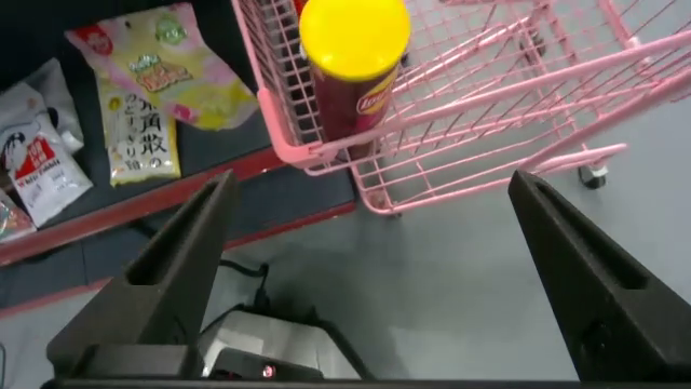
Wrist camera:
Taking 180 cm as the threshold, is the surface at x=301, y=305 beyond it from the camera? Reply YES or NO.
NO.
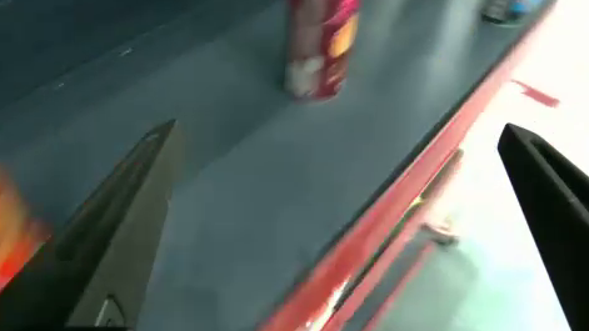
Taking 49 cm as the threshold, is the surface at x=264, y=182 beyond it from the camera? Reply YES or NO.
NO.
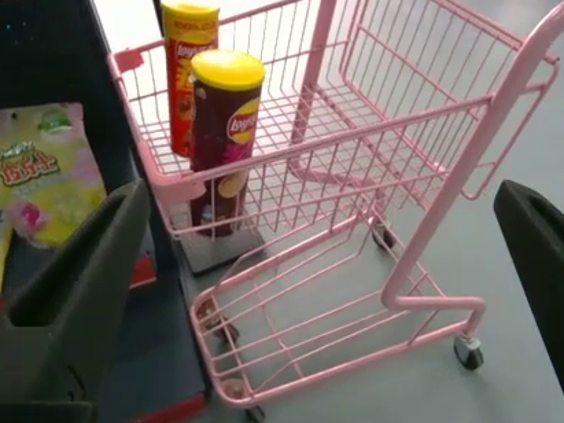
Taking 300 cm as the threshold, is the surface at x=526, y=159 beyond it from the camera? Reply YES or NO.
NO.
